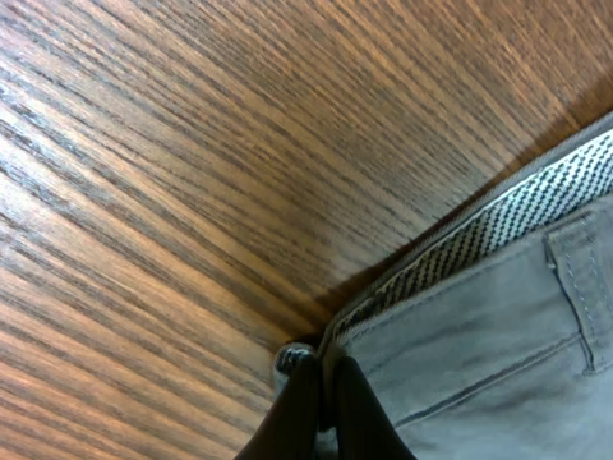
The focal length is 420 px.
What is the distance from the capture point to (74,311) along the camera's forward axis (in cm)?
8.8

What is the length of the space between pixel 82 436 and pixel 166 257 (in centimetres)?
5.5

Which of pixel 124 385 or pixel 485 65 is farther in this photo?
pixel 124 385

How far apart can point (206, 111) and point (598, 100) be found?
0.261 ft

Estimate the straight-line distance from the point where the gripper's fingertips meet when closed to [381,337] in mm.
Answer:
16

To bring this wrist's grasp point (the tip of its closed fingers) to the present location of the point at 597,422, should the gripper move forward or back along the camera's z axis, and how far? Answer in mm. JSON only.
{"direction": "forward", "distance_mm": 28}

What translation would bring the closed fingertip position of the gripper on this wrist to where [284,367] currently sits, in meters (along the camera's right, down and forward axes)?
(-0.010, -0.001, 0.005)

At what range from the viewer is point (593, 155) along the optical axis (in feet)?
0.286

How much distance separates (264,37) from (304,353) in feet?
0.224

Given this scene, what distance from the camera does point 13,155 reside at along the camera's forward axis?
7.3 centimetres

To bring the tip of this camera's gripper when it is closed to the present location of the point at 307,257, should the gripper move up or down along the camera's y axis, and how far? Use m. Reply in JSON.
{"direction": "up", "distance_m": 0.028}

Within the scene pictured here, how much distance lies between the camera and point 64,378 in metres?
0.095

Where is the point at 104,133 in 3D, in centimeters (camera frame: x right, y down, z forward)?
(-3.5, -1.7, 7.4)

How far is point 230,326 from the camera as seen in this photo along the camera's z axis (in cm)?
9.5

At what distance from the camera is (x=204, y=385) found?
102 mm

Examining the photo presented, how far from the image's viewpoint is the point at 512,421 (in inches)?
4.54

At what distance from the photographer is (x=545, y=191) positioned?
90 millimetres

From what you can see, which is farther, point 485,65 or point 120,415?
point 120,415

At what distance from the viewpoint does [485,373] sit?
0.348ft

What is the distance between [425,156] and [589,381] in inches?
3.42

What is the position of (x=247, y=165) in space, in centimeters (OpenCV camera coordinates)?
(-1.1, -1.2, 7.9)

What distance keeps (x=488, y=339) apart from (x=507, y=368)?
0.041 ft

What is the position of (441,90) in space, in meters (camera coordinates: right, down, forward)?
(0.026, -0.027, 0.078)

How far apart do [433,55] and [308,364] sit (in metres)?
0.065
